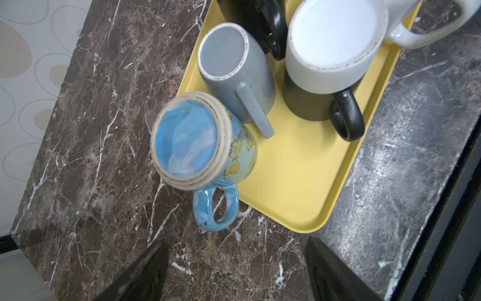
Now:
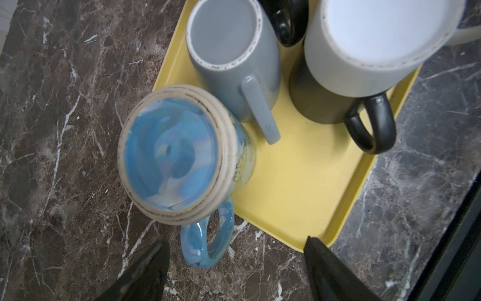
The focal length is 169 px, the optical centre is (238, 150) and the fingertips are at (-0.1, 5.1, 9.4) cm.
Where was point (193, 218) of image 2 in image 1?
[201, 183]
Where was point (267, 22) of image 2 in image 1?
[255, 45]
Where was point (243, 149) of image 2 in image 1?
[238, 135]
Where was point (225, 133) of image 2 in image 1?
[222, 122]
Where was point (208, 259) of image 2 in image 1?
[214, 223]
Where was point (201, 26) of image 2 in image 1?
[208, 50]
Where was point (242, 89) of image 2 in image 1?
[238, 93]
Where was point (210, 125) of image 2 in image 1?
[212, 116]
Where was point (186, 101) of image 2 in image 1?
[196, 101]
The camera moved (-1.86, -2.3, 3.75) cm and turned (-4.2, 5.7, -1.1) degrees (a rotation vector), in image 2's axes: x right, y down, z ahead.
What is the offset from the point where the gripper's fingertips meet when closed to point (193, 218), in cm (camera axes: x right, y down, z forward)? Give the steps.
Match in image 1: (201, 183)
Lens distortion: small
Corrected for the turn = (201, 183) rotated by (4.2, -5.7, 1.1) degrees = (183, 170)
Parallax in y = 170 - 218 = -48 px
Pixels from centre = 170 - 150 = 20 px
Depth = (focal length * move down - pixels from centre * move ahead) / parallax = (169 * (-2.3) - 20 * 3.75) / (-48) = (-388.7 - 75) / (-48) = -463.7 / (-48) = 9.7 cm
Right of the camera: about -2.6 cm
Down from the camera: about 3.6 cm
Offset = (right, down, depth) - fingertips = (-2.6, 3.6, 9.7) - (-0.1, 5.1, 9.4) = (-2.5, -1.5, 0.3) cm
Would the fingertips close on that exact spot? maybe
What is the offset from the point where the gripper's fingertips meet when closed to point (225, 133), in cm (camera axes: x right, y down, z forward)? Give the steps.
Match in image 1: (222, 122)
Lens distortion: small
Corrected for the turn = (222, 122) rotated by (4.2, -5.7, 1.1) degrees = (205, 108)
Parallax in y = 108 - 133 = -25 px
Pixels from centre = 108 - 150 = -42 px
Depth = (focal length * move down - pixels from centre * move ahead) / parallax = (169 * (-2.3) - (-42) * 3.75) / (-25) = (-388.7 - (-157.5)) / (-25) = -231.2 / (-25) = 9.2 cm
Right of the camera = (x - centre x) * depth / focal length = (225 - 238) * 9.2 / 169 = -0.7 cm
Down from the camera = (y - centre y) * depth / focal length = (133 - 150) * 9.2 / 169 = -0.9 cm
Offset = (right, down, depth) - fingertips = (-0.7, -0.9, 9.2) - (-0.1, 5.1, 9.4) = (-0.6, -6.0, -0.2) cm
Would the fingertips close on that exact spot? no
